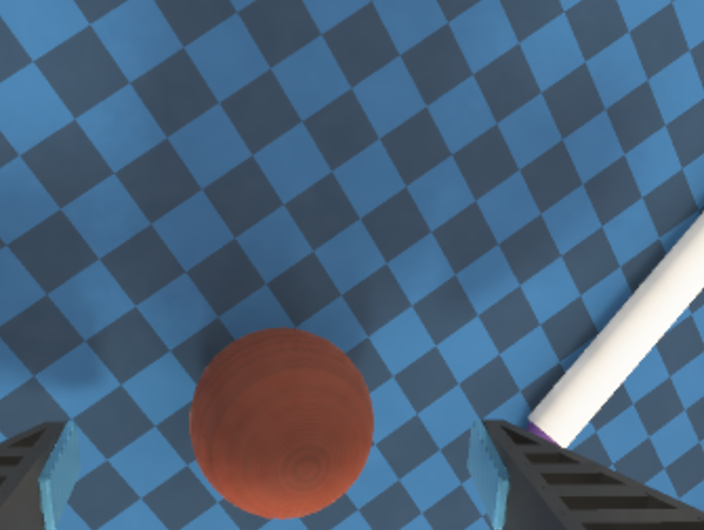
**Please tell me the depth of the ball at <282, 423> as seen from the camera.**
It's 12.6 cm away.

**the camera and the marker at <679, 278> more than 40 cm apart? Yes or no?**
no

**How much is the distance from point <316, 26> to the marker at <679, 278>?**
About 11.4 cm apart.

